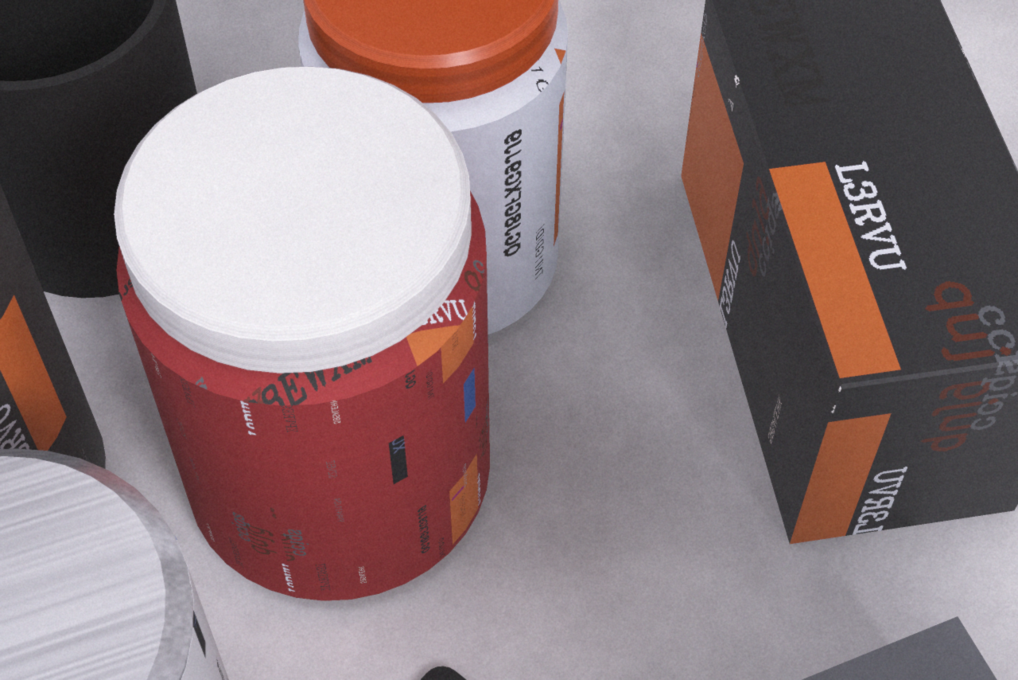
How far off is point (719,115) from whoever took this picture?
roughly 41.6 cm
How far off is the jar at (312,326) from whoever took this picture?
roughly 30.2 cm
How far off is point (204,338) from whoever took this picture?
roughly 30.7 cm
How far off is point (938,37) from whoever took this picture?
roughly 40.3 cm
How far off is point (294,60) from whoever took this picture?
roughly 50.0 cm
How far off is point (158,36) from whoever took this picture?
roughly 39.5 cm
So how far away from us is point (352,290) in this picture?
roughly 30.6 cm
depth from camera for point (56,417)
roughly 36.9 cm
